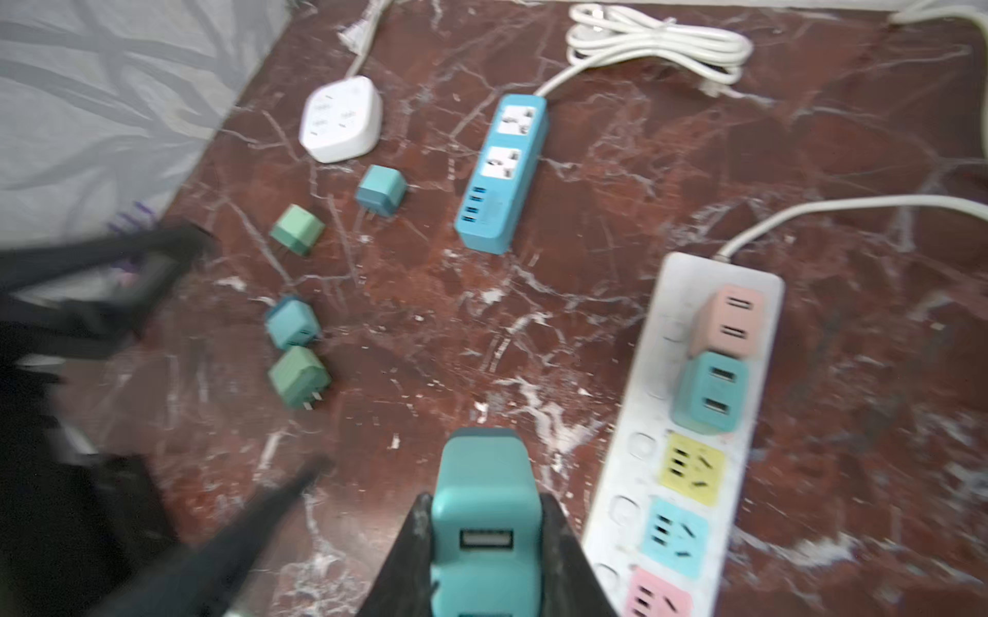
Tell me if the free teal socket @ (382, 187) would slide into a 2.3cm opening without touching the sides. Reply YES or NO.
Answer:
NO
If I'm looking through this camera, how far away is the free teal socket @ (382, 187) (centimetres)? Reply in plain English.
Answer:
I'd estimate 38.9cm.
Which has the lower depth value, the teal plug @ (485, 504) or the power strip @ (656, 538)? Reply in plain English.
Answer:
The teal plug is in front.
